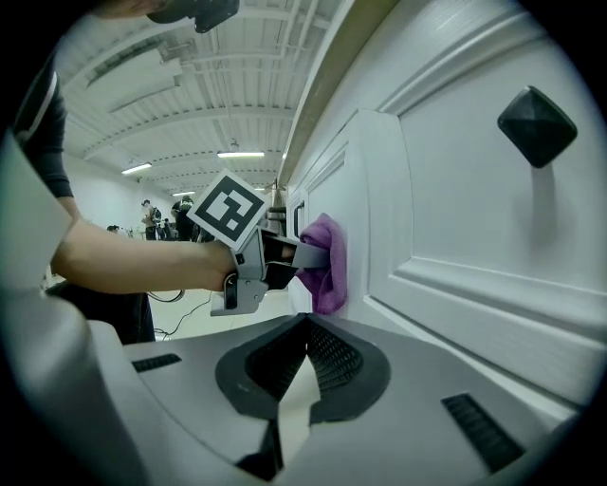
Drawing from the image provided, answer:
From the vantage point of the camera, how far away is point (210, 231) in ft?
0.404

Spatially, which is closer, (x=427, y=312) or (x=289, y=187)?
(x=427, y=312)

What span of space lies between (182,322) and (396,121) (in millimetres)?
1182

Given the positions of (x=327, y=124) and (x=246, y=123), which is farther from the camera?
(x=246, y=123)

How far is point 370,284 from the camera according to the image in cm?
15.1

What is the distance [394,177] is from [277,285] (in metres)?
0.203

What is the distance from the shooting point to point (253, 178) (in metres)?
5.081

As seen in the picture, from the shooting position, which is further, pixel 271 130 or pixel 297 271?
pixel 271 130

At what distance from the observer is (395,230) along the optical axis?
11.6cm

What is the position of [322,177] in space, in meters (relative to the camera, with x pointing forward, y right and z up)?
(0.274, 0.034, 0.134)

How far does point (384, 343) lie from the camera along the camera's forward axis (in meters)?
0.061

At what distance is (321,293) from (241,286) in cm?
11.4

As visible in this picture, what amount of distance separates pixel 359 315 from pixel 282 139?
166.16 inches

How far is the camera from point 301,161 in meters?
0.431

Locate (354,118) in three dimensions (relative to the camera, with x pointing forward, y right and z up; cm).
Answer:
(15.2, 6.5, 16.8)

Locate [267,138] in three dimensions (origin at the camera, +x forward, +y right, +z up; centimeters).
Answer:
(314.2, -97.5, 269.5)

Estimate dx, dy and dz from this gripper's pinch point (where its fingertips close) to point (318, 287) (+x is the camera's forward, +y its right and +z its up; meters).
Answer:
(0.111, 0.026, -0.015)

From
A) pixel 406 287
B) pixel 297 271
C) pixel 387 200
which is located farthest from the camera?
pixel 297 271

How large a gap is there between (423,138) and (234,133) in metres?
4.124

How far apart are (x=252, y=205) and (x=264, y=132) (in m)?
3.927

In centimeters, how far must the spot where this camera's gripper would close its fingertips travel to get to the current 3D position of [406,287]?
9.2

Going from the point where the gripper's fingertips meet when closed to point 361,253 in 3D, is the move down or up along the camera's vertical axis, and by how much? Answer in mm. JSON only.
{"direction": "up", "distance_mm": 40}

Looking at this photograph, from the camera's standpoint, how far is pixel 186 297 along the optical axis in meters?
0.988

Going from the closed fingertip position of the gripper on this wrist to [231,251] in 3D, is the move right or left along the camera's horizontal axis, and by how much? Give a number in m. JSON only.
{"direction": "left", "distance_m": 0.067}

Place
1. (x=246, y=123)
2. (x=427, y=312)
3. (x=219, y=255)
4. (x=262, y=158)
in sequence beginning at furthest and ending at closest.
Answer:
1. (x=262, y=158)
2. (x=246, y=123)
3. (x=219, y=255)
4. (x=427, y=312)

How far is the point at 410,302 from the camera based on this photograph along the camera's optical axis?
0.098 metres

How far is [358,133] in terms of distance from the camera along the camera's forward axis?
15.0 centimetres
